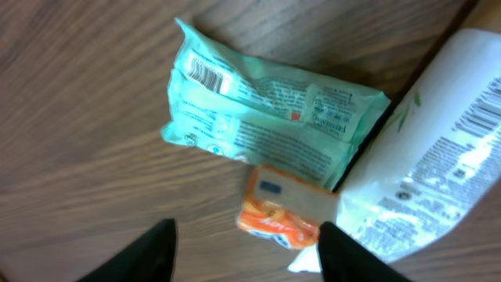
(1) how much the gripper must go left-right, up-down and front-back for touching the teal packet at (261, 112)? No need to be exact. Reply in plain English.
Solution: 1 cm to the right, 2 cm up and 7 cm forward in the gripper frame.
(2) Is the small orange packet at (287, 206) further left than the gripper is?
Solution: No.
(3) If I'm looking through this camera, how far away is the small orange packet at (287, 206)? No need to be exact. Reply in plain English.
Solution: Roughly 15 cm from the viewpoint.
